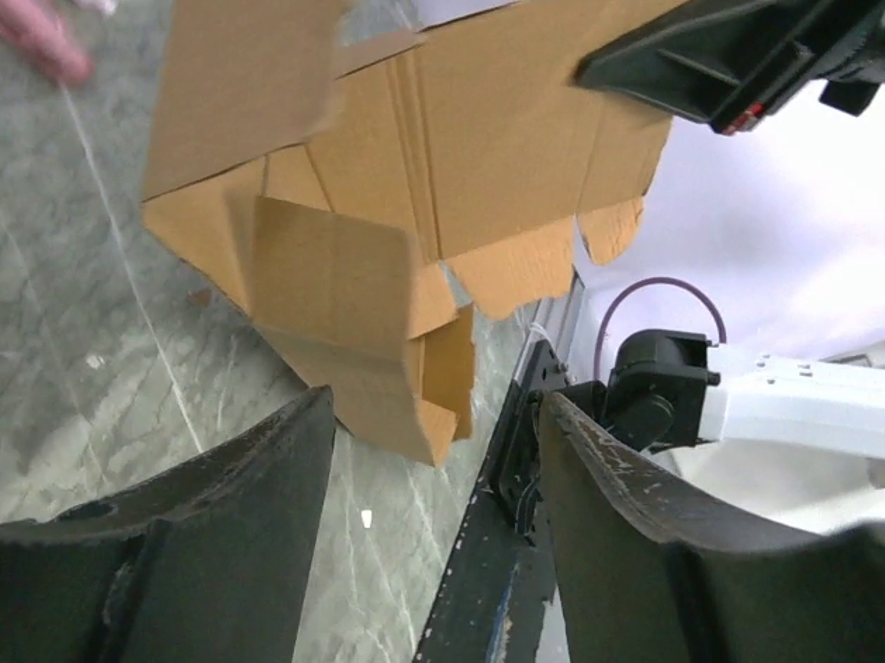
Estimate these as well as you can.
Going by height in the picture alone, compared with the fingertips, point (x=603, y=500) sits lower.
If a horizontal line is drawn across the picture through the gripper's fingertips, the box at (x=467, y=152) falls above it.
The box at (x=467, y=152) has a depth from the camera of 28 cm.
